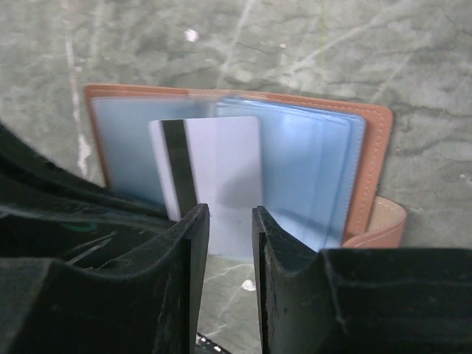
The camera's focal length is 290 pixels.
> Which object has less sideways clearance from the picture's left border, the white credit card at pixel x=220, y=162 or the pale blue plastic sleeves at pixel x=317, y=162?
the white credit card
> If the arm swaps the places of the pale blue plastic sleeves at pixel x=317, y=162 and the white credit card at pixel x=220, y=162, which way does the pale blue plastic sleeves at pixel x=317, y=162 travel in the image, left or right?
left
